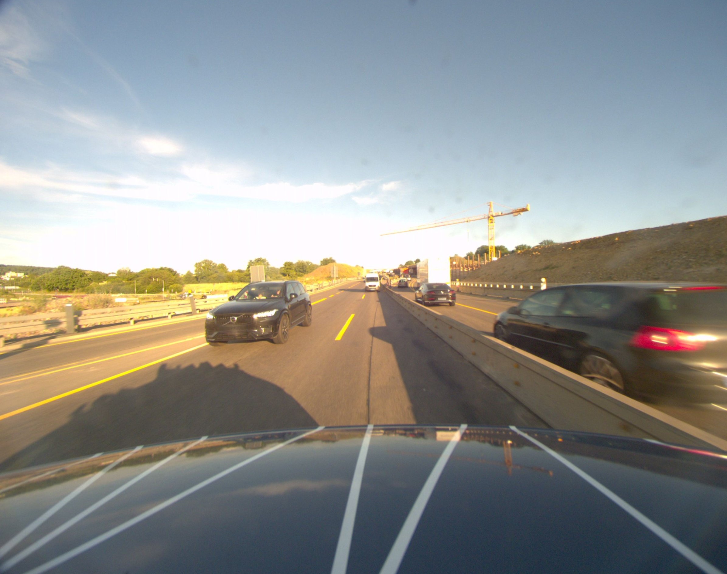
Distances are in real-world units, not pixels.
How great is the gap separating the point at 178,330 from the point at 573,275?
27.4 meters

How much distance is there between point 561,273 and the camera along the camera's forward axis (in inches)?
956

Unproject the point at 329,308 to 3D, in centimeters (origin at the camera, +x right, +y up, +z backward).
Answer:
(-221, -142, -1805)

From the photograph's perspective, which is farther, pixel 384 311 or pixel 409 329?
pixel 384 311

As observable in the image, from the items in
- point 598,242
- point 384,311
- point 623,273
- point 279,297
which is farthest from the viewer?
point 598,242

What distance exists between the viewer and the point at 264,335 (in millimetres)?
6916

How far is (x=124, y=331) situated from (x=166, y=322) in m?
1.96

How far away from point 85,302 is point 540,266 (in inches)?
1440

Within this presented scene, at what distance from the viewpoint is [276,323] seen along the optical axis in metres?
7.00

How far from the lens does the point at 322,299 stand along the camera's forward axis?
1097 inches

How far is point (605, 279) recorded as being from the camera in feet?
61.7

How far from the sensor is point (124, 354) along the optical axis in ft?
25.4

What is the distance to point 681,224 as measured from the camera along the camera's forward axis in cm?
1904

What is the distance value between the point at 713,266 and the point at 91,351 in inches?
1058

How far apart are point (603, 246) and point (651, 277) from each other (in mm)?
8555

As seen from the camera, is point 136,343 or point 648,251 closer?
point 136,343

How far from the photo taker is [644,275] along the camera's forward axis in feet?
54.6

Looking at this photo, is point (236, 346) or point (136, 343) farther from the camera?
point (136, 343)

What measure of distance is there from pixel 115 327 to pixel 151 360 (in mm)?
8880

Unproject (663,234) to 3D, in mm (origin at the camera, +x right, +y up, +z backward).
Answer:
(21827, 3836, -19458)

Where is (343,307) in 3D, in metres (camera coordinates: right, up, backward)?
(-1.31, -1.38, -18.22)

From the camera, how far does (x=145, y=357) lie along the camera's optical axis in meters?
7.19

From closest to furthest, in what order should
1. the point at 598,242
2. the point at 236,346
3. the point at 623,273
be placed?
the point at 236,346 → the point at 623,273 → the point at 598,242
